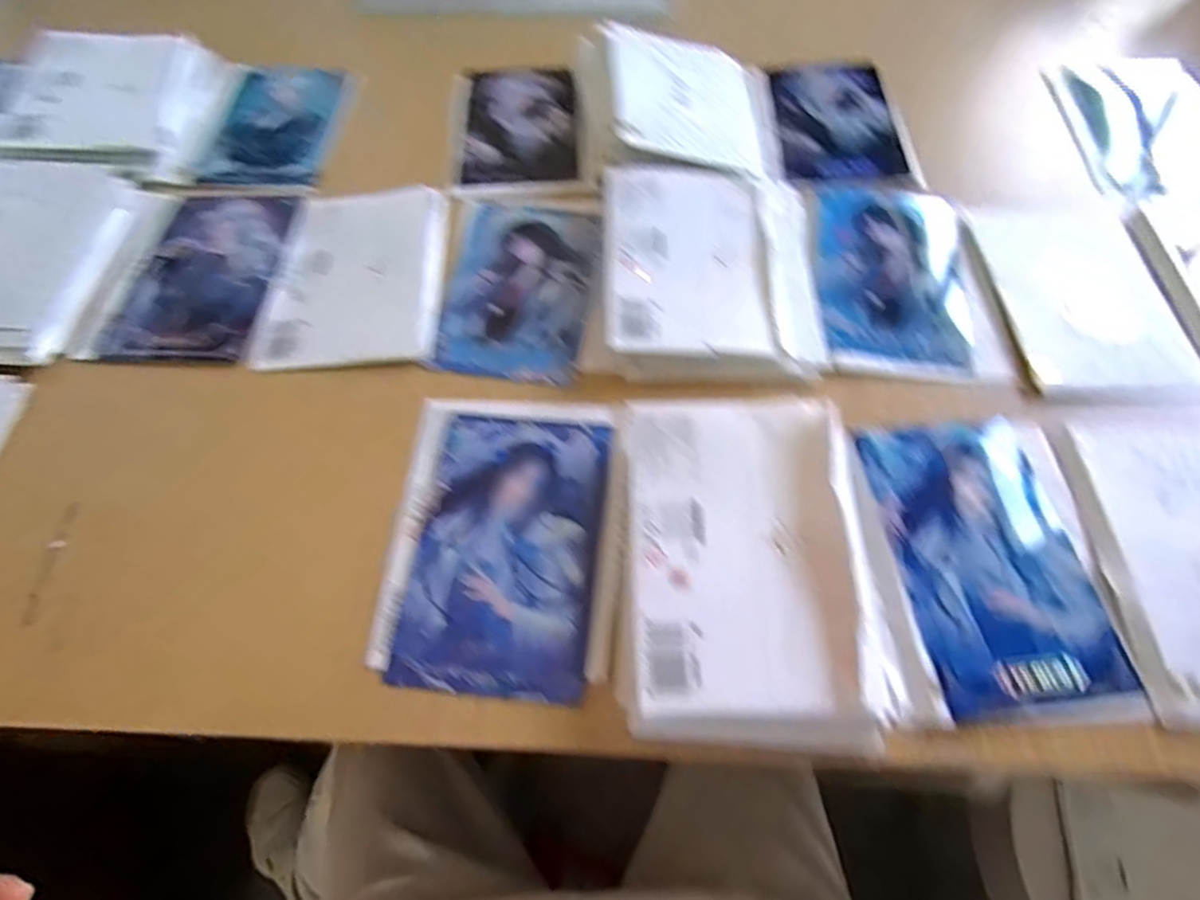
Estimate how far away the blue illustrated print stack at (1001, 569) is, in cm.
36.2
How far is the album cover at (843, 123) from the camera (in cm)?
56.6
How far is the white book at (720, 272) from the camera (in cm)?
46.5
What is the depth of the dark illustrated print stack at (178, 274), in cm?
48.4
